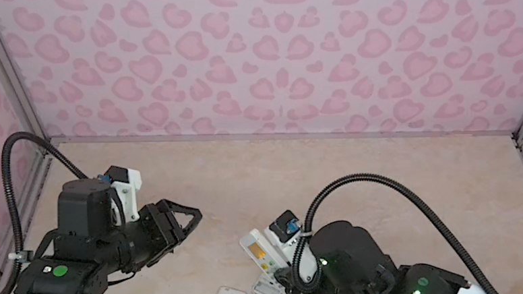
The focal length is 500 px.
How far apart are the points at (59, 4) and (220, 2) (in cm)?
31.4
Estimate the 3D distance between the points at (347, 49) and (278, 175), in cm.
31.7
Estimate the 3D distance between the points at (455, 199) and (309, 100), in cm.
39.7
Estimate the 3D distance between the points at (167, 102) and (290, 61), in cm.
30.3
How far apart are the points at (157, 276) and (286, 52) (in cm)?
54.1
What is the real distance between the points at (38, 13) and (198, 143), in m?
0.439
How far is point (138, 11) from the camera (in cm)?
100.9
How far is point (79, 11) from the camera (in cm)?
99.9
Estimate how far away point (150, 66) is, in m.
1.106
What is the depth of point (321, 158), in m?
1.198
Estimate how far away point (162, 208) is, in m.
0.705
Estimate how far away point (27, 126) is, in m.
1.185
